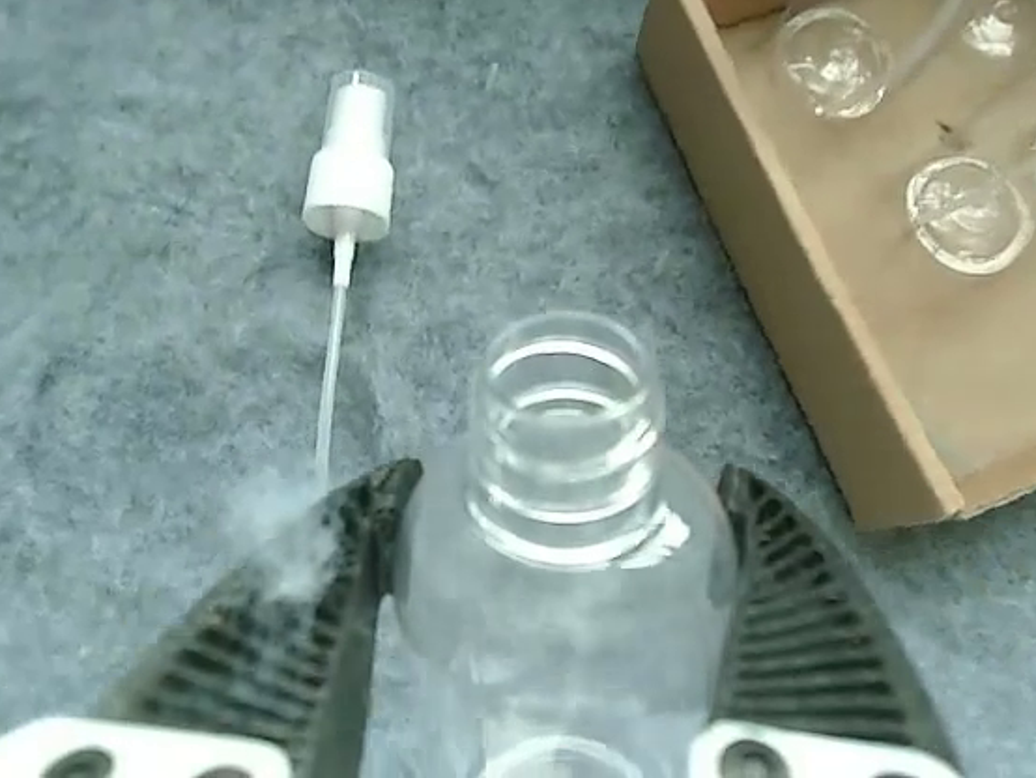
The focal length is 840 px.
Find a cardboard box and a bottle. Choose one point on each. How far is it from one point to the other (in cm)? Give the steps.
Cardboard box: at (937, 380), depth ≈ 23.4 cm
Bottle: at (567, 561), depth ≈ 9.8 cm
Difference across the image ≈ 11.3 cm
Depth difference = 23.4 - 9.8 = 13.6 cm
Total distance = sqrt(difference across the image^2 + depth difference^2) = sqrt(11.3^2 + 13.6^2) = 17.7 cm
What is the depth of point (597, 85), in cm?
25.3
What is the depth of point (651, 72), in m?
0.248
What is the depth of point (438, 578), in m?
0.103
